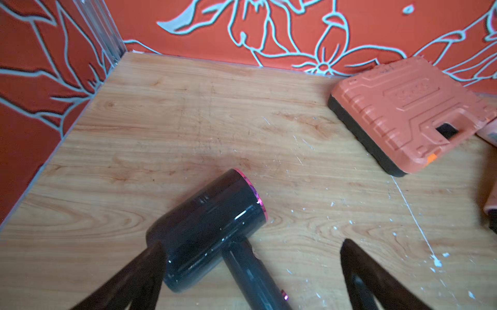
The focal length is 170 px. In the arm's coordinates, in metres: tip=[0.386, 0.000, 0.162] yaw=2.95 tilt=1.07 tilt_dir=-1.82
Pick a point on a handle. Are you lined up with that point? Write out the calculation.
Handle: at (263, 294)
Going straight down, the gripper lands at: (242, 261)
Error right in the picture ≈ 0.020 m
Error up in the picture ≈ -0.025 m
Picture right, in the arm's axes = (cos(yaw), sin(yaw)) = (cos(2.95), sin(2.95)) = (-0.982, 0.190)
Picture up, in the arm's axes = (-sin(yaw), cos(yaw)) = (-0.190, -0.982)
Move = error right × picture right + error up × picture up = 0.020 × (-0.982, 0.190) + (-0.025) × (-0.190, -0.982) = (-0.015, 0.028) m
New position = tip + move = (0.386, 0.000) + (-0.015, 0.028) = (0.371, 0.028) m
Length of the move = √((-0.015)² + 0.028²) = 0.032 m
Lined up (within 0.02 m)? 0.032 ≥ 0.02, so no
